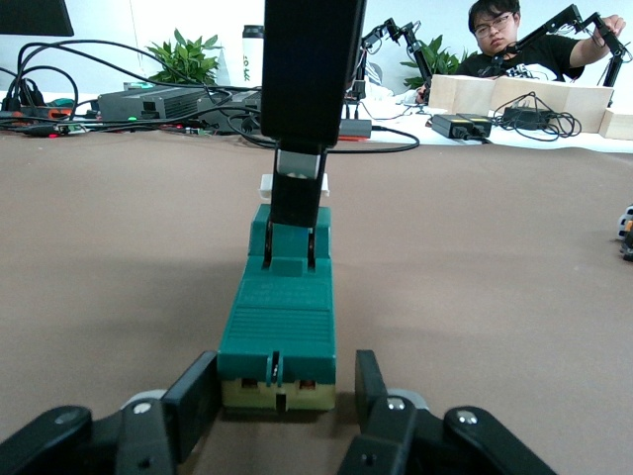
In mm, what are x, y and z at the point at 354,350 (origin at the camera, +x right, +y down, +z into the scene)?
(17, 51, 181)

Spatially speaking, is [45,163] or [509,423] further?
[45,163]

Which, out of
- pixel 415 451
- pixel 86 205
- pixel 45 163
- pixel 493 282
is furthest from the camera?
pixel 45 163

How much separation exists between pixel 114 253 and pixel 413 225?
0.227 meters

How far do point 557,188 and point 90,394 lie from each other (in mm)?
461

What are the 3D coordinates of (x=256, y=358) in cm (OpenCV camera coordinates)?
(-2.2, 4.2, 13.6)

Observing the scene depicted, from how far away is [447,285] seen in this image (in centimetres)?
23.5

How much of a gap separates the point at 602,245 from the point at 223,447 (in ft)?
0.997

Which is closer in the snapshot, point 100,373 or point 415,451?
point 415,451

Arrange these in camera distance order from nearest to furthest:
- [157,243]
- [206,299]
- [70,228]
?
[206,299] → [157,243] → [70,228]

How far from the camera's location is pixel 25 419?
143 mm

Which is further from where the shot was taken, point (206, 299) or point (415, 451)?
point (206, 299)

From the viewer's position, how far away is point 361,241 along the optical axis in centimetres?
28.7

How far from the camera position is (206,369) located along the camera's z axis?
14.0 centimetres

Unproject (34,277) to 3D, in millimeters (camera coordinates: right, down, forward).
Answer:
(-173, 22, 230)

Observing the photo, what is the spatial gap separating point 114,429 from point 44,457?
19 millimetres

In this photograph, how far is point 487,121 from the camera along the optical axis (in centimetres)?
73.1

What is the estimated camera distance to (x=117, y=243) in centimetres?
27.4

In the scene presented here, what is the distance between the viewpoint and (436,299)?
0.221 metres

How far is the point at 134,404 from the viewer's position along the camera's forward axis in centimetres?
11.8

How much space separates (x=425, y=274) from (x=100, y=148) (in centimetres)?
49.2

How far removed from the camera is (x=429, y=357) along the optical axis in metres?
0.177

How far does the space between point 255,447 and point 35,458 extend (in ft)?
0.217
